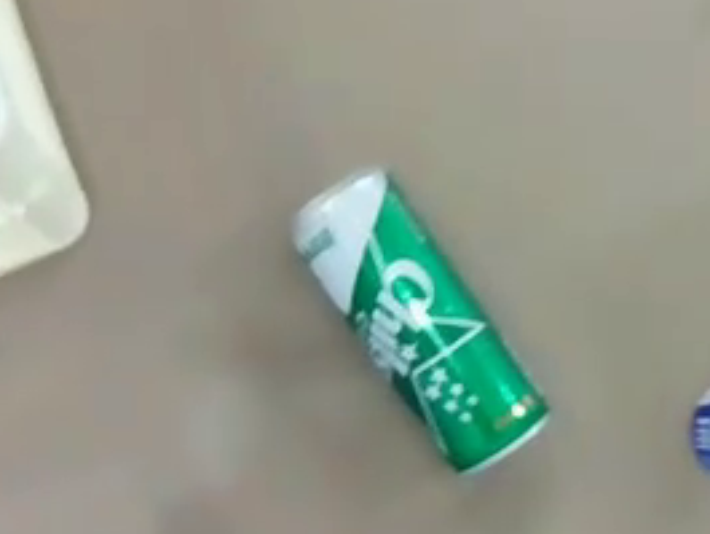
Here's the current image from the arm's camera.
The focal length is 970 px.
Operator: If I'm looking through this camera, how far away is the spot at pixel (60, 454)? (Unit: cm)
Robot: 42.5 centimetres.
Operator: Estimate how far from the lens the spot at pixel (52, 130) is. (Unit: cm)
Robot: 43.3 centimetres.
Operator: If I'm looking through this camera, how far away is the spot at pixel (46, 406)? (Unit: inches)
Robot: 16.8 inches.
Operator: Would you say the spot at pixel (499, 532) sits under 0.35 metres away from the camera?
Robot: Nope.
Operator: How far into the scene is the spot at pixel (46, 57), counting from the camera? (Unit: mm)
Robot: 450 millimetres.
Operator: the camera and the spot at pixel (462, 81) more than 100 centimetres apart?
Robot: Nope.
